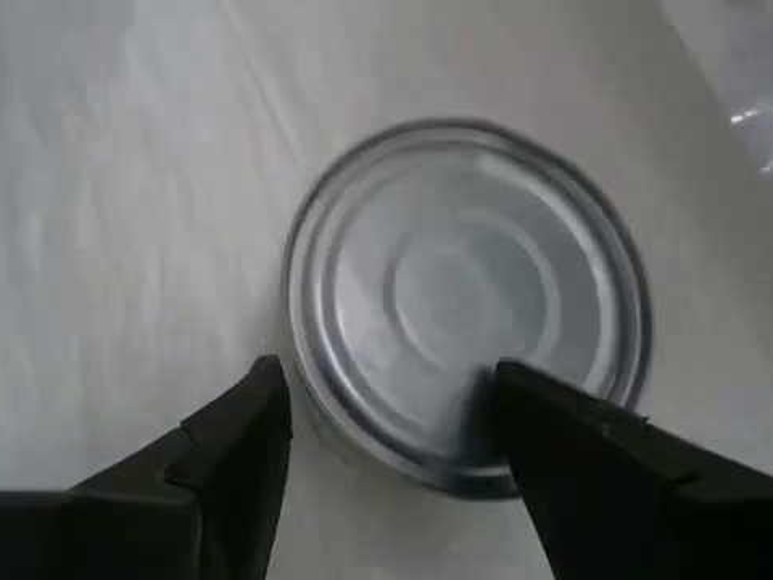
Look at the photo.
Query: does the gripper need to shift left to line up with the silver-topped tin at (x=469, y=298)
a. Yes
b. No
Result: b
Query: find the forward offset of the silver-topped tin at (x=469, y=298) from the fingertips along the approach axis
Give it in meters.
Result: 0.014 m.
